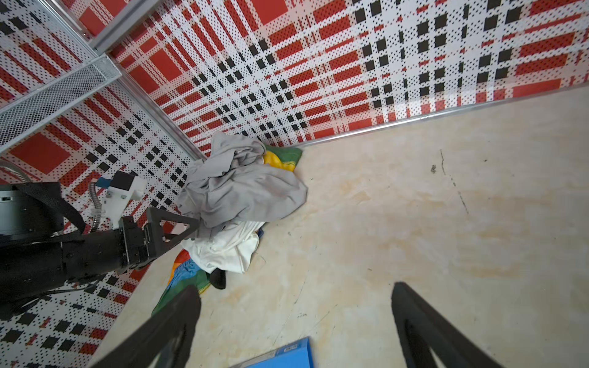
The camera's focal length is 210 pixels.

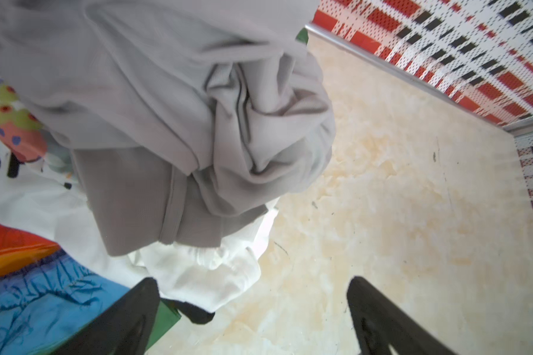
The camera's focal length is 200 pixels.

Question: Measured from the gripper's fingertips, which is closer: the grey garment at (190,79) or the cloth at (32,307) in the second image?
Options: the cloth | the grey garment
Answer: the grey garment

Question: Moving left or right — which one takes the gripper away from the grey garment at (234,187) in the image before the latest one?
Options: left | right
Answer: right

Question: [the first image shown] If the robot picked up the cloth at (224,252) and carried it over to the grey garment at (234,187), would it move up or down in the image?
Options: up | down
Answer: up

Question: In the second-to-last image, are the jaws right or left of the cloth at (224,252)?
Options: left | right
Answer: right

